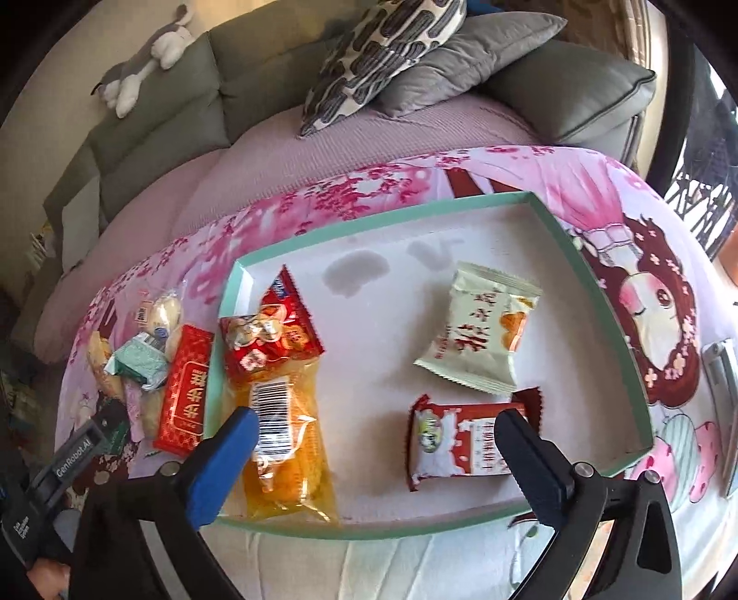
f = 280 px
the surface at <270, 159> vs the surface at <334, 404>, which is further away
[A] the surface at <270, 159>
[B] the surface at <334, 404>
Answer:
A
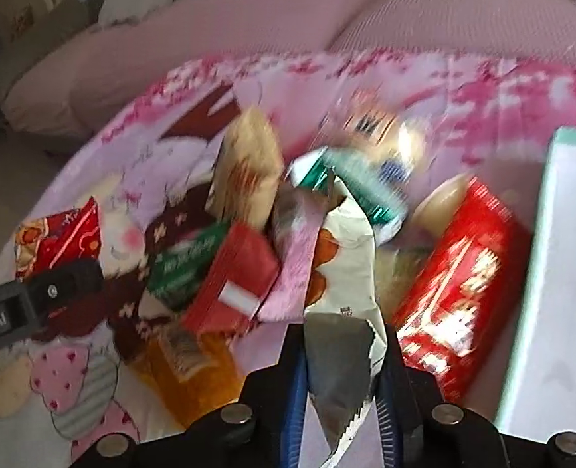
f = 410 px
the surface at <519, 373> vs the surface at <2, 367>, which is further away
[A] the surface at <519, 373>
[B] the surface at <2, 367>
Answer:
B
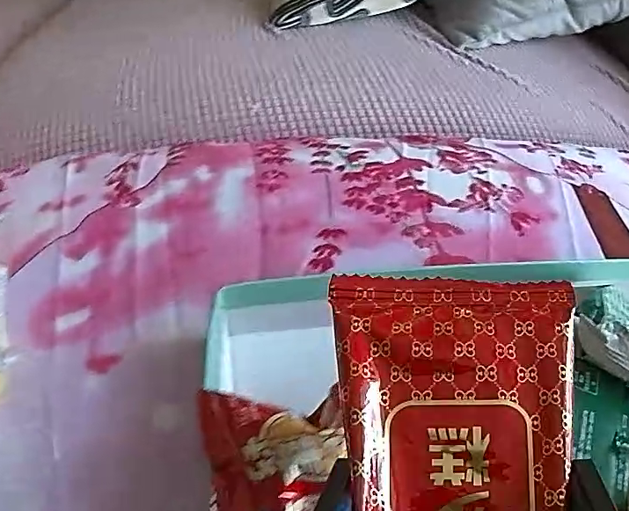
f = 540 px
the surface at <471, 155> vs the surface at <279, 468>, which is further away
[A] the surface at <471, 155>
[B] the surface at <279, 468>
Answer:
A
